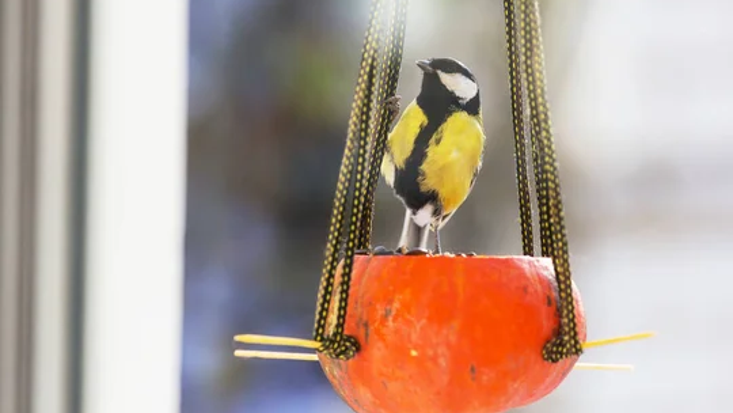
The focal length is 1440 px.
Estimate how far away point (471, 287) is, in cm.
80.3
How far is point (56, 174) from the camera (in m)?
1.194
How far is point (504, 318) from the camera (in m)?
0.803
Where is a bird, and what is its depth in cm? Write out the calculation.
Pixel: (435, 150)
Endpoints: (416, 247), (454, 59)
Size in pixels = √((454 − 416)² + (247 − 59)²) = 192 px
Actual size ≈ 12.1 cm
Distance = focal length × actual size / size in pixels = 1440 × 12.1 / 192 = 90.8 cm
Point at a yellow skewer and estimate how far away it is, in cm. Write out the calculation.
Pixel: (277, 341)
Endpoints: (235, 337), (319, 344)
Size in pixels = √((319 − 235)² + (344 − 337)²) = 84 px
Actual size ≈ 4.6 cm
Distance = focal length × actual size / size in pixels = 1440 × 4.6 / 84 = 78.9 cm
